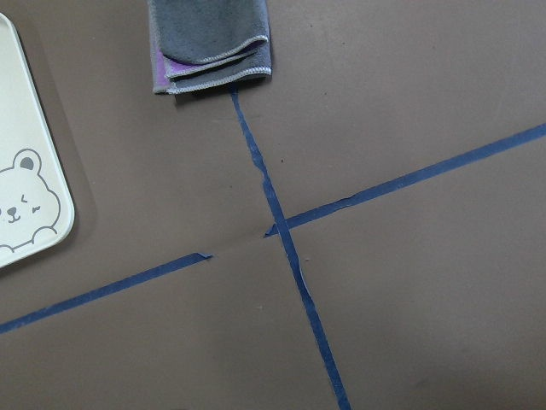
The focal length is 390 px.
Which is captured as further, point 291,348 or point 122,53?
point 122,53

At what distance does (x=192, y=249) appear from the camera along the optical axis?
0.385 metres

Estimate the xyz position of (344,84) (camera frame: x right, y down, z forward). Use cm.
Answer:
(6.5, -11.1, 36.6)

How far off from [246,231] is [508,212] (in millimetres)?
231

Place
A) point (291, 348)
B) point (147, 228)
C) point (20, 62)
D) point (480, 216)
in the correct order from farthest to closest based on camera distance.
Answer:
point (20, 62) > point (147, 228) > point (291, 348) > point (480, 216)

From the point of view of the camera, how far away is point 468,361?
0.339 meters

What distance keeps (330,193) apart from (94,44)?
291 millimetres

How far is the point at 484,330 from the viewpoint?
338 mm

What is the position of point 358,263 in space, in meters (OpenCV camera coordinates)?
(0.077, 0.054, 0.358)

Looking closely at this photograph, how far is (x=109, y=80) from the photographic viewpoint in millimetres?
408

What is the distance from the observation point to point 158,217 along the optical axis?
15.46 inches

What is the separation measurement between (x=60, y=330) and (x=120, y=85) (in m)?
0.260

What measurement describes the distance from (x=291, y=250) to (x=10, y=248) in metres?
0.300

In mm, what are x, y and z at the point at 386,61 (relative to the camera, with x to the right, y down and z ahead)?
(102, -129, 360)

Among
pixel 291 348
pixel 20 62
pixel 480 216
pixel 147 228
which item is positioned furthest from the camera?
pixel 20 62

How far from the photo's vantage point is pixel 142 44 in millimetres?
403

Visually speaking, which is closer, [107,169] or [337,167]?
[337,167]

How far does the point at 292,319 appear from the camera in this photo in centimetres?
36.6

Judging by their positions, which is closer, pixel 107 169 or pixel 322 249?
pixel 322 249

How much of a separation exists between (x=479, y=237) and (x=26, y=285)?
0.449 metres

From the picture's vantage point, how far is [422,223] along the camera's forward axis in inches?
13.76

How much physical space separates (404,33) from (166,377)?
0.394 metres

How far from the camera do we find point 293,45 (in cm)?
37.6
